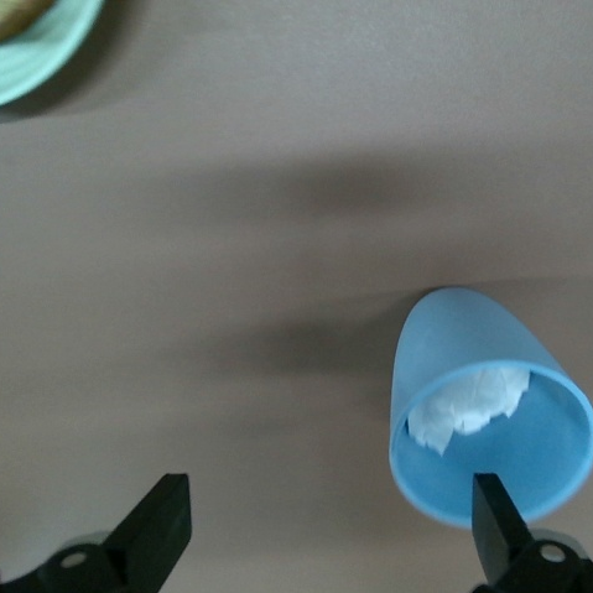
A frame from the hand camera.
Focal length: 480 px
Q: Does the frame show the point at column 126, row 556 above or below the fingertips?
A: The point at column 126, row 556 appears below the fingertips in the frame.
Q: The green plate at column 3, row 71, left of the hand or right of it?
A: left
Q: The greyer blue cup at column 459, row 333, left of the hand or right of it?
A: right
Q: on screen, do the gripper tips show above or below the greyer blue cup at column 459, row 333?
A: In the image, the gripper tips are below the greyer blue cup at column 459, row 333.
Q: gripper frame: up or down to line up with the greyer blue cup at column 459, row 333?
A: The gripper should go up.
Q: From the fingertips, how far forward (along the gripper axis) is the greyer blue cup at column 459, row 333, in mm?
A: Around 42 mm to go.
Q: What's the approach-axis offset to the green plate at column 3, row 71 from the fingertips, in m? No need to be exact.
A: 0.06 m or so.
